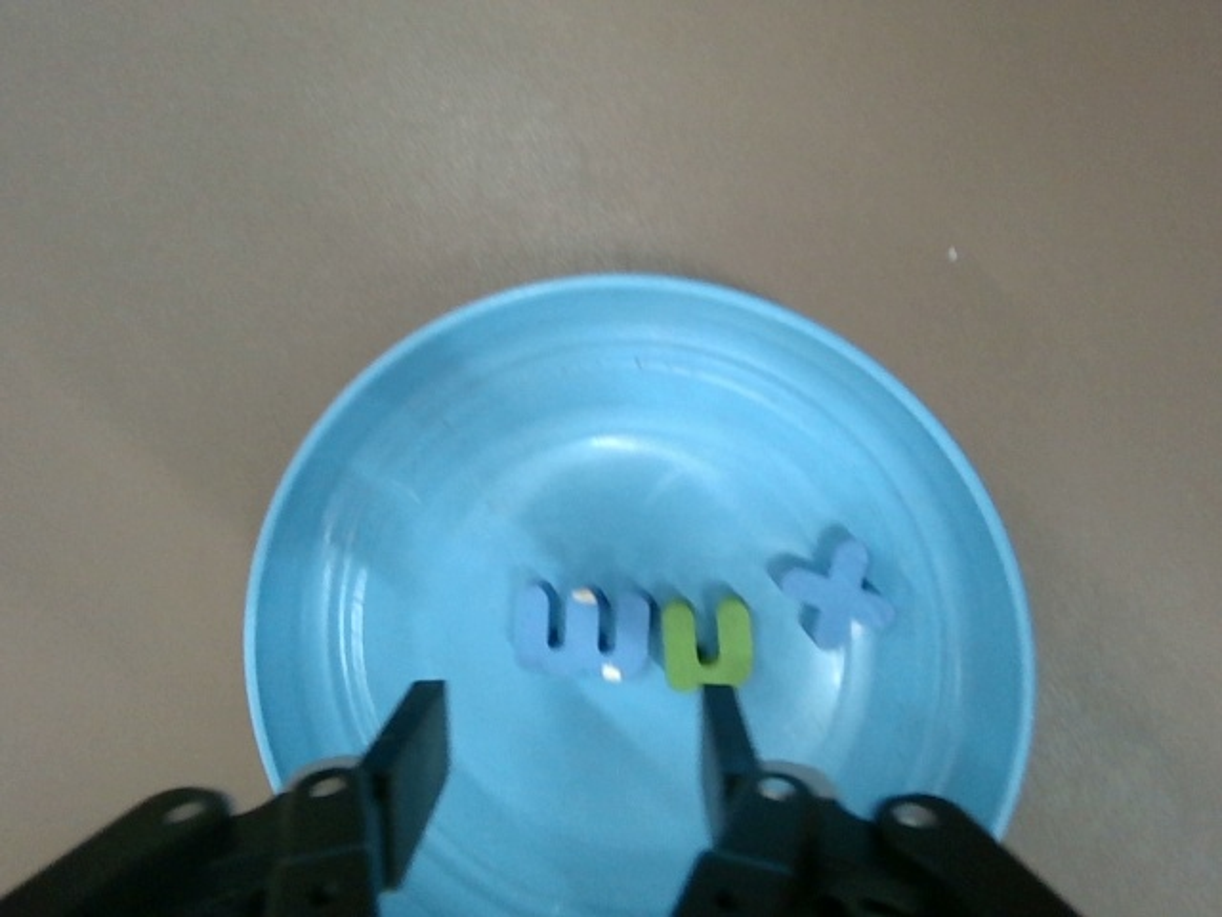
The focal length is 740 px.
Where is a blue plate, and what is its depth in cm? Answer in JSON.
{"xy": [669, 438], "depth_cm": 19.9}
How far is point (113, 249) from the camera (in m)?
0.221
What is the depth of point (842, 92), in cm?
19.2
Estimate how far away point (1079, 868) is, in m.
0.204
